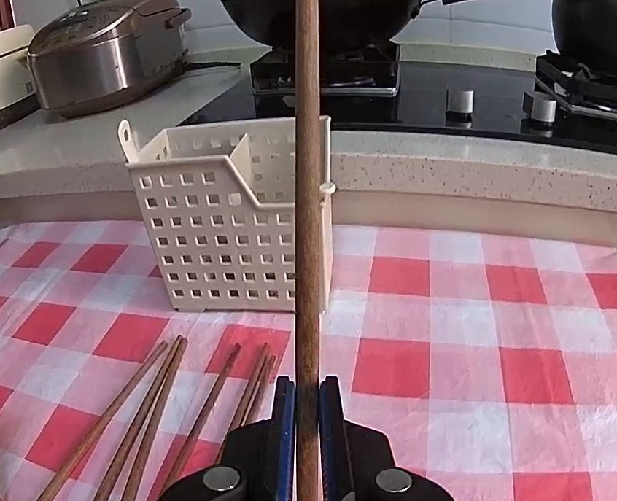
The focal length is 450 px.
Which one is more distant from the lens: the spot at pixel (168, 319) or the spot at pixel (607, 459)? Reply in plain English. Looks like the spot at pixel (168, 319).
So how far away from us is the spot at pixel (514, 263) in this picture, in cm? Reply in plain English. 42.2 cm from the camera.
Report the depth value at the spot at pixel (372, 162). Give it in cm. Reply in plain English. I'd estimate 42.7 cm.
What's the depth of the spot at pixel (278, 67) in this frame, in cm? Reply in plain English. Roughly 61.3 cm from the viewpoint.
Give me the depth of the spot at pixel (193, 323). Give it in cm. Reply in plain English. The depth is 38.2 cm.
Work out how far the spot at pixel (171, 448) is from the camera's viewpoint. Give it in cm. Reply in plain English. I'd estimate 27.3 cm.
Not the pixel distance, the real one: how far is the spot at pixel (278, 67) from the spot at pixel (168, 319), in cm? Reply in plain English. approx 40.5 cm
